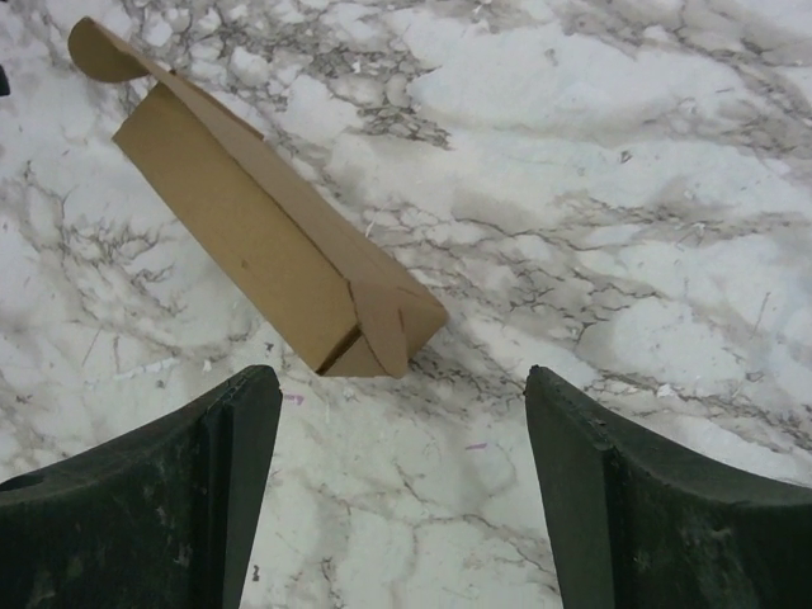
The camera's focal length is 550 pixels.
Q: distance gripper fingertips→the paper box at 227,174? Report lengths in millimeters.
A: About 168 mm
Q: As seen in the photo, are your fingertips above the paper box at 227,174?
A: No
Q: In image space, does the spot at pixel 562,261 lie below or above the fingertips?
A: Above
